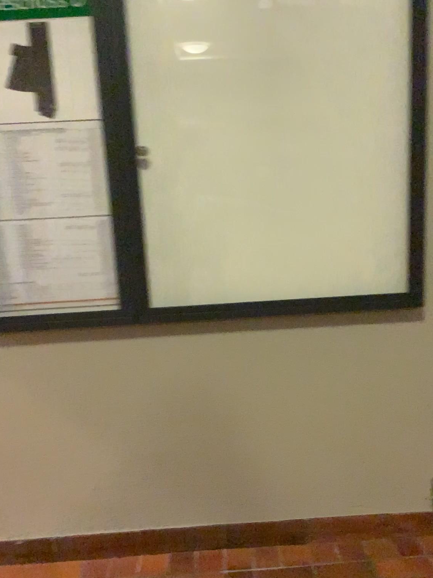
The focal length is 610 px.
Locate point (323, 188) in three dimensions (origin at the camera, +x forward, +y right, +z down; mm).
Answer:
(2002, 353, -331)

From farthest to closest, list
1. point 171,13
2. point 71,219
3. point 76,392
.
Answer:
point 76,392 > point 71,219 > point 171,13

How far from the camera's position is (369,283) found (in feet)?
6.81

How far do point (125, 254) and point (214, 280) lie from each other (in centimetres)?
31

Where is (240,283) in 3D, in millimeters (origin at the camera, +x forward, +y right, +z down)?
(2067, 81, -20)

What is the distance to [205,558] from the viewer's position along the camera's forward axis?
219 cm

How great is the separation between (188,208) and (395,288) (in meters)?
0.76

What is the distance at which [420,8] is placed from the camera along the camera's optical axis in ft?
6.15

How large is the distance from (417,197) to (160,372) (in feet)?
3.46

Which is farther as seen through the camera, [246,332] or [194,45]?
[246,332]

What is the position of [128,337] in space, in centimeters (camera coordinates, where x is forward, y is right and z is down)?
(208, -30, 17)

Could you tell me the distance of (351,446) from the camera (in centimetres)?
221

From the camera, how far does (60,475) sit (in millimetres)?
2200

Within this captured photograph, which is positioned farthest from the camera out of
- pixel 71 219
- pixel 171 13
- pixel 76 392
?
pixel 76 392

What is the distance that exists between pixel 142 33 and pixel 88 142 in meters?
0.38

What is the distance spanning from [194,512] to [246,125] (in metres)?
1.39

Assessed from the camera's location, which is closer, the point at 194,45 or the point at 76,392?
the point at 194,45

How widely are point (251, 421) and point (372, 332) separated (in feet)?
1.73

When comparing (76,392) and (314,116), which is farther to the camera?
(76,392)

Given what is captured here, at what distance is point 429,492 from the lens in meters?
2.22

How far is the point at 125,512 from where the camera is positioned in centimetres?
224

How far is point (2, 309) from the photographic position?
207 cm

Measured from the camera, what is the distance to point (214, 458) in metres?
2.20
